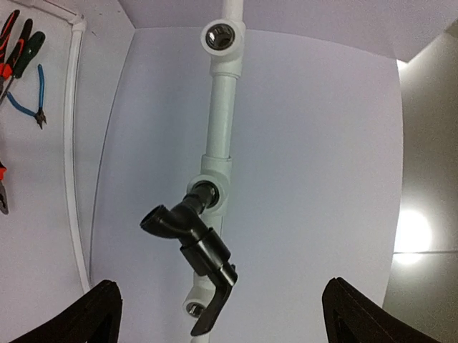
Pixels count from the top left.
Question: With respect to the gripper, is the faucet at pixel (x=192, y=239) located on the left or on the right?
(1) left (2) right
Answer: 1

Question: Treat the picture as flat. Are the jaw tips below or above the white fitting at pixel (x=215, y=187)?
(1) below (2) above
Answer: 1

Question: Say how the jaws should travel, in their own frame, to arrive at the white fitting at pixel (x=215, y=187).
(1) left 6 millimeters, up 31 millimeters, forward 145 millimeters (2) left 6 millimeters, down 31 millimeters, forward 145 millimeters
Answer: 2

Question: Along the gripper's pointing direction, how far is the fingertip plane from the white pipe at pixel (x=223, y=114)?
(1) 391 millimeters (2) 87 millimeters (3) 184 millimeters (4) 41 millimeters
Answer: 3

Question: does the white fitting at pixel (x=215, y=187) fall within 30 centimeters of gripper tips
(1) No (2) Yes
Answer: 2

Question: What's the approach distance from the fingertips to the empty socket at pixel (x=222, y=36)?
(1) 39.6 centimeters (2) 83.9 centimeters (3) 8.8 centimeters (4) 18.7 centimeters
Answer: 4

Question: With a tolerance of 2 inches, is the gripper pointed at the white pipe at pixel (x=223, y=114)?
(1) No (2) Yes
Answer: 2

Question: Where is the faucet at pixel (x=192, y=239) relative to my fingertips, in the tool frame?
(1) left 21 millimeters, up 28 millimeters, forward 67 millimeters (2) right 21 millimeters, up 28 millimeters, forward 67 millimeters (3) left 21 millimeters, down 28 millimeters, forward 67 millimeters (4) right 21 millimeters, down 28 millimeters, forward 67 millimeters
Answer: 3

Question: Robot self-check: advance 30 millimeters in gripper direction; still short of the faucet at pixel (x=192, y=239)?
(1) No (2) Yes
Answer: 2

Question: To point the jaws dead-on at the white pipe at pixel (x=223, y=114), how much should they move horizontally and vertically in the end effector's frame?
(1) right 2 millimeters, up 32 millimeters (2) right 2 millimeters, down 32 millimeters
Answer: 1

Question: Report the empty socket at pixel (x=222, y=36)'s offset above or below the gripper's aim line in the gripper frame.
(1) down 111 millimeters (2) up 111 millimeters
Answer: 2

